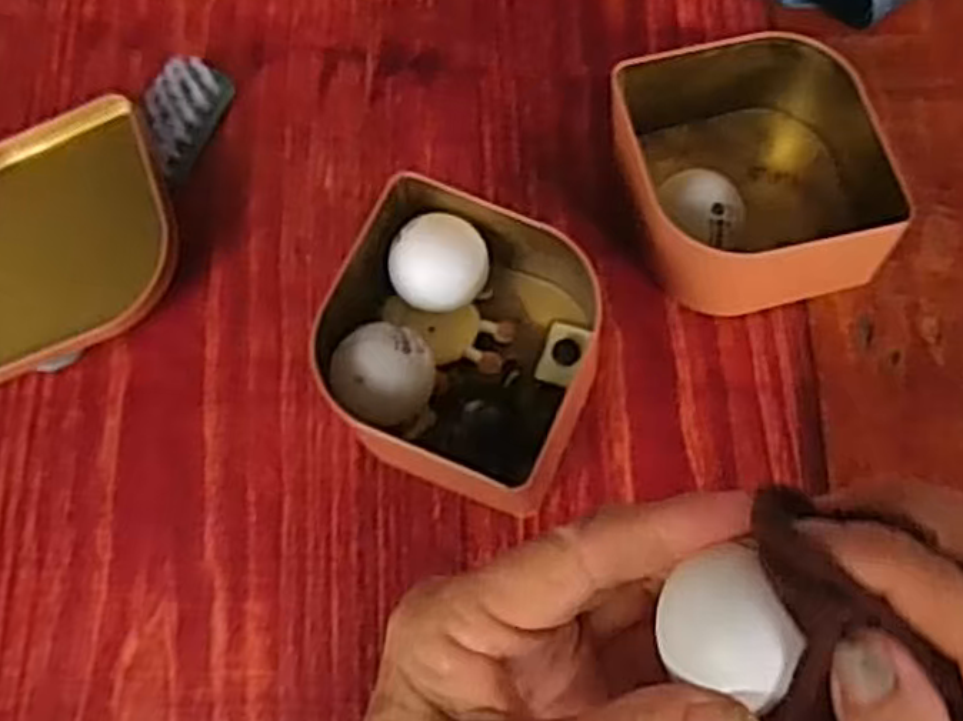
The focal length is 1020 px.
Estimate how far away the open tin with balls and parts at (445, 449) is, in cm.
39.9
